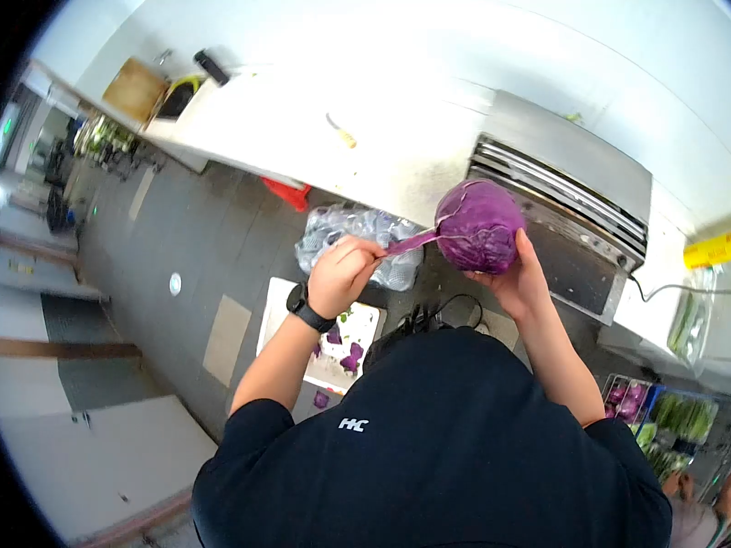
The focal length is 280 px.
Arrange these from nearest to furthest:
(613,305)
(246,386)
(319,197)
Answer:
(246,386) < (613,305) < (319,197)

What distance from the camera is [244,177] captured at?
1970mm

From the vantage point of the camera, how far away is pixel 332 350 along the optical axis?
59.15 inches

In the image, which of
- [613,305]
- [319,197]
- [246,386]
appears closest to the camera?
[246,386]

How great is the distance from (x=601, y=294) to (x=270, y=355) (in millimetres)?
700

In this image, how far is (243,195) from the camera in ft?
6.373

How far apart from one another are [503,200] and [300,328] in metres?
0.313

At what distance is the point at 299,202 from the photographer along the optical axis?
67.53 inches

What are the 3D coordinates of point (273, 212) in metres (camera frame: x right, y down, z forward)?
(-0.648, -0.424, 1.843)

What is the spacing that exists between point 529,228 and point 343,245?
44.6cm

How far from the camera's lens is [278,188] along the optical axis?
1792mm

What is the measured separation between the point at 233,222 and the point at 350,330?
3.977 feet

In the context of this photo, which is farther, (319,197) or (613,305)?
(319,197)

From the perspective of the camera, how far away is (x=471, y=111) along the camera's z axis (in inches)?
29.19

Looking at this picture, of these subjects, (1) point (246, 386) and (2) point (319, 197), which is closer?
(1) point (246, 386)

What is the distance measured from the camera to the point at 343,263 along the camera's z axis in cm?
34.2

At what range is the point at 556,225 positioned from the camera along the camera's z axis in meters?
0.525

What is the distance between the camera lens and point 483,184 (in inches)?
12.48

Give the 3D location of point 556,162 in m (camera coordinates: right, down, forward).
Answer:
(0.461, -0.280, 0.530)

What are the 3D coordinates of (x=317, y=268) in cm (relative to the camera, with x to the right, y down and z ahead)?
(-6.4, -0.8, 37.0)

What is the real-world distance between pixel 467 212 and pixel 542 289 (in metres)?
0.148

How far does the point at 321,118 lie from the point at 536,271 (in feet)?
2.791
